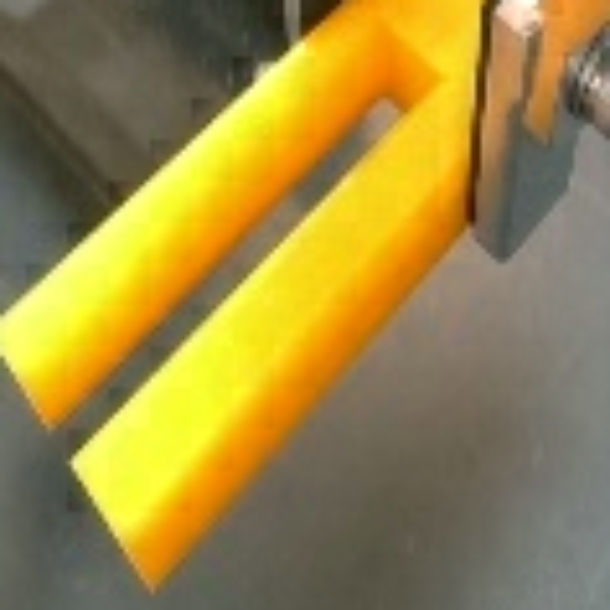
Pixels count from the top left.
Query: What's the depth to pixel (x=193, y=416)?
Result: Close to 12.5 centimeters.
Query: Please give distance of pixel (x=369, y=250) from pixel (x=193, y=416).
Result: Roughly 3.5 centimeters in a straight line.
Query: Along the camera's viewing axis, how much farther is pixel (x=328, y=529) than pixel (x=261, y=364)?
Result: Looks like 10.7 centimeters.
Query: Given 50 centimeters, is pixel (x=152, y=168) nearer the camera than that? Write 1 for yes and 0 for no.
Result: 1
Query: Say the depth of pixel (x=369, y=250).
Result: About 13.5 centimeters.
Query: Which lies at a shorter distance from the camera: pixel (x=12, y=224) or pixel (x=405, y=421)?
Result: The closer one is pixel (x=405, y=421).
